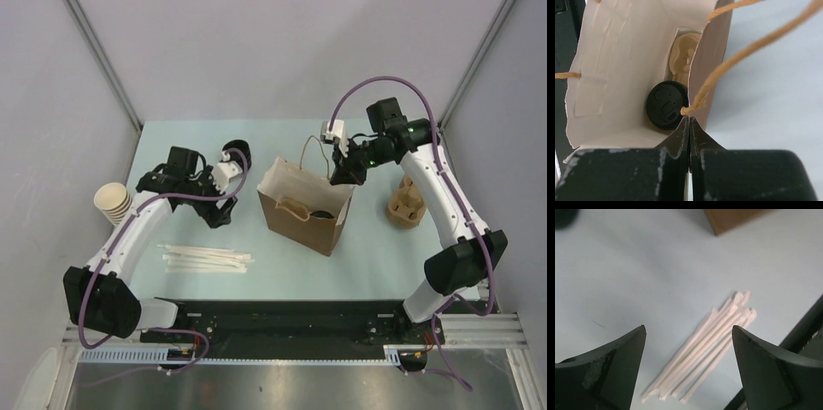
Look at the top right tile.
Operator: For this image, determine the depth of the pulp tray near (x=684, y=52). Give it in centimeters.
Robot: ~37.1 cm.
Operator: From where the camera sits, does the takeout coffee near (x=667, y=104) lie nearer than the point at (x=663, y=145)? Return a boolean.
Robot: False
Operator: Does the point at (x=685, y=16) appear closer to the camera than the point at (x=602, y=115) in this picture? Return a boolean.
Robot: False
Operator: Is the gap between the camera and the point at (x=677, y=27) smaller than 10 cm? Return a boolean.
Robot: False
Operator: If I'm looking through this camera, how far away is the point at (x=685, y=64)? Give it in centimeters.
Robot: ~37.8 cm.
Operator: So how far away from us is the point at (x=630, y=87) in this picture? Give it in centimeters.
Robot: ~29.3 cm.
Operator: how far between the pulp tray near (x=684, y=52) and the point at (x=663, y=145)
Give it in centimeters.
Robot: ~31.4 cm.
Operator: Depth to the point at (x=581, y=101), please. Give it in centimeters.
Robot: ~22.0 cm.
